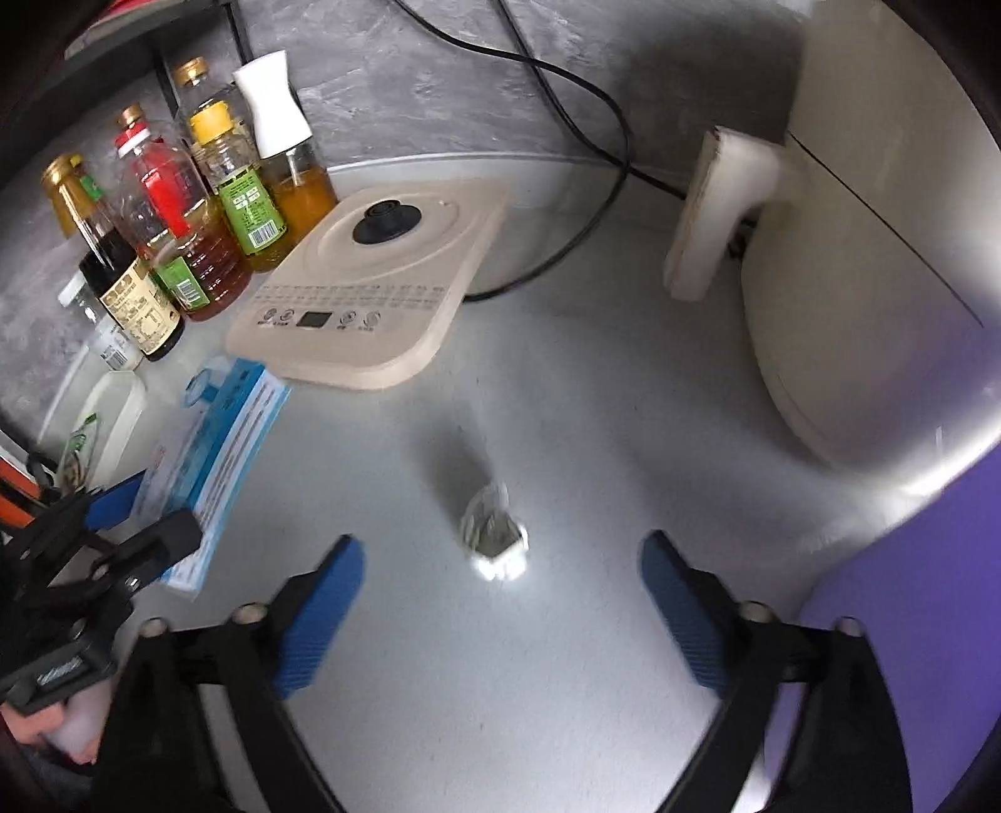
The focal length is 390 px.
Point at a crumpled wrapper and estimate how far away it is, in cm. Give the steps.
Position in the image: (492, 537)
Edges: (464, 549), (520, 522)
Span in the image = sqrt((520 - 464)^2 + (549 - 522)^2) = 62 px
Actual span: about 2.1 cm
Distance = focal length * actual span / span in the image = 390 * 2.1 / 62 = 13.2 cm
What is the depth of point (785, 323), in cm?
15.7
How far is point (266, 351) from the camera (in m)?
0.206
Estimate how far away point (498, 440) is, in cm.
19.2
